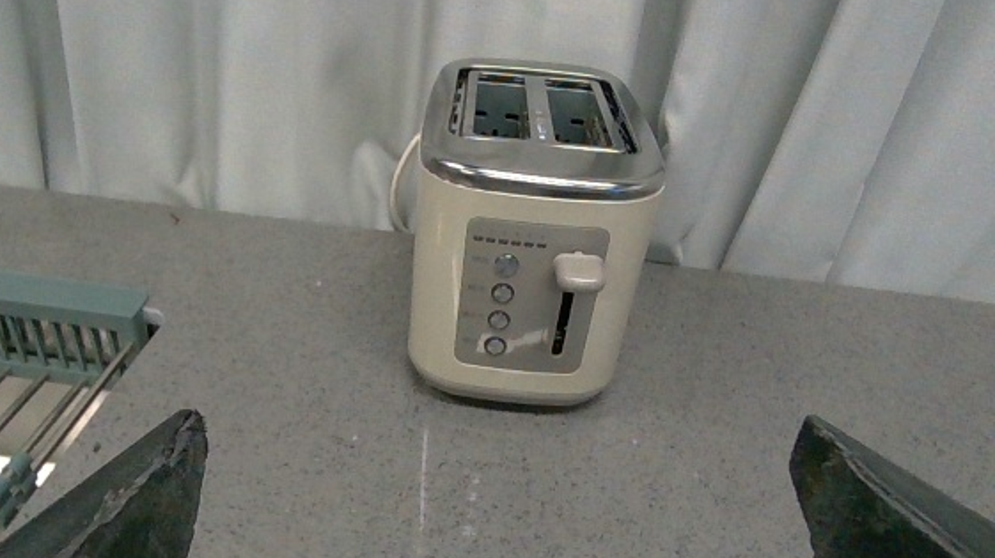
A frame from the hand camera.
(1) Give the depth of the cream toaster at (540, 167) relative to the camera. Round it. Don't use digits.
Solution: Sixteen inches.
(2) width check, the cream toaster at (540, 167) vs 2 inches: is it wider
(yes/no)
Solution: Yes.
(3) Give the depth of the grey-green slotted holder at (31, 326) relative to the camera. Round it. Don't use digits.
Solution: Twenty-three inches.
